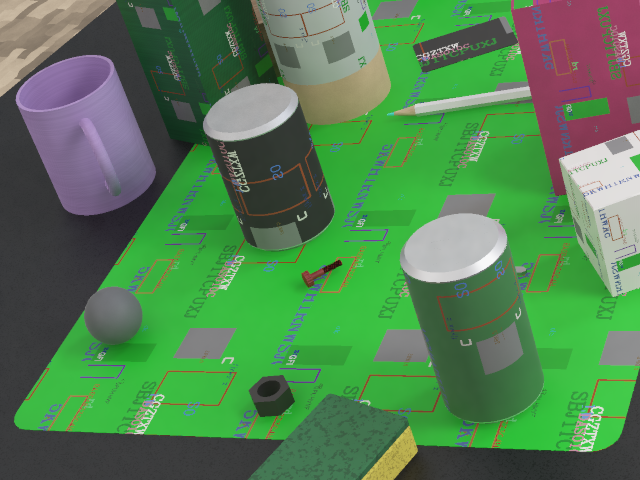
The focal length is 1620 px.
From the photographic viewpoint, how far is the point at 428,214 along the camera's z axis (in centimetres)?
122.5

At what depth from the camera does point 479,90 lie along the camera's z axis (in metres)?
1.35

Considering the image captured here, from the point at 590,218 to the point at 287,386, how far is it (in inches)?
9.02

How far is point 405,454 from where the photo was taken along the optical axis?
3.298ft

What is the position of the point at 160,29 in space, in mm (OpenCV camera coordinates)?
(-131, -173, 1339)

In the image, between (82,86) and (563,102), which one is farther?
(82,86)

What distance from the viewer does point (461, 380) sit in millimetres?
999

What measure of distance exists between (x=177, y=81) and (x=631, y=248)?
465 millimetres

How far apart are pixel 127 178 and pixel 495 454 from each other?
0.48 m

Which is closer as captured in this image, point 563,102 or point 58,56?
point 563,102

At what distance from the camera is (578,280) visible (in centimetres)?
111.1

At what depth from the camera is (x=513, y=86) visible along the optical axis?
1340 mm

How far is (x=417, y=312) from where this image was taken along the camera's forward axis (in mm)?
990

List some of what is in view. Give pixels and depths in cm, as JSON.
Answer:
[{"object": "mug", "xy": [86, 134], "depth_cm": 129.5}]

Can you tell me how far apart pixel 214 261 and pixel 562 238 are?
0.897ft

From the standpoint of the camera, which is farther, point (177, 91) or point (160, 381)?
point (177, 91)

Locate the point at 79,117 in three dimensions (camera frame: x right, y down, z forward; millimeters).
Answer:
(-194, -99, 1310)

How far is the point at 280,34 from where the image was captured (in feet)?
4.38
